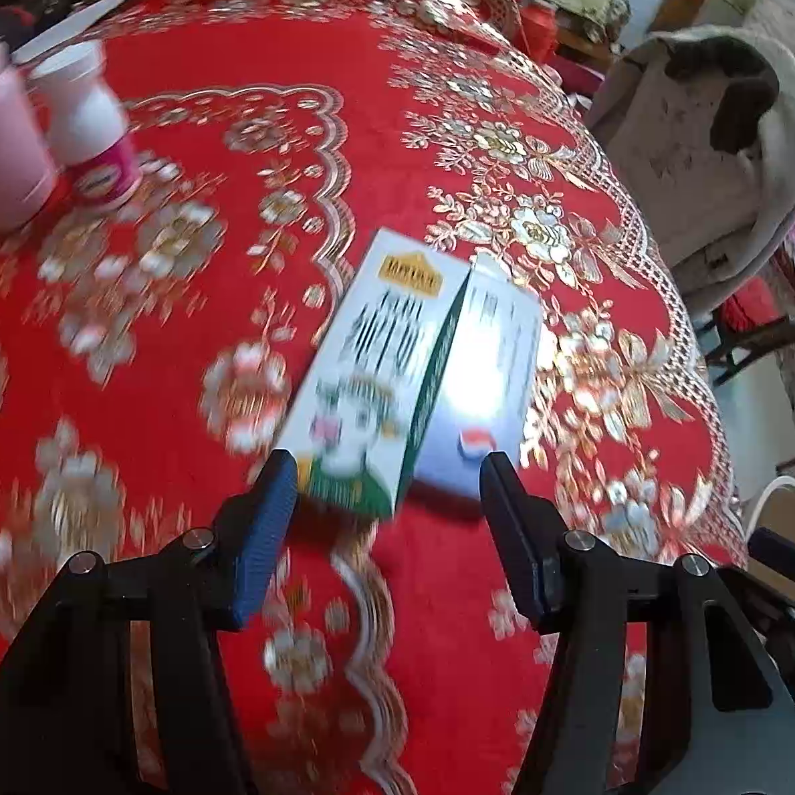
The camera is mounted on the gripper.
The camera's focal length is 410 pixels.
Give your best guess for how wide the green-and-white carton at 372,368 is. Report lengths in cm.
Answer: 4.6 cm
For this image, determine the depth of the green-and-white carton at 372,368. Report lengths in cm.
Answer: 15.1 cm
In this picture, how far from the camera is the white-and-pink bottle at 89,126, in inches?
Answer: 6.0 in
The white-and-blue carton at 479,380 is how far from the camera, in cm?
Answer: 17.8 cm
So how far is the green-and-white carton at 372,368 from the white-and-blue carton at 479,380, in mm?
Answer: 54 mm
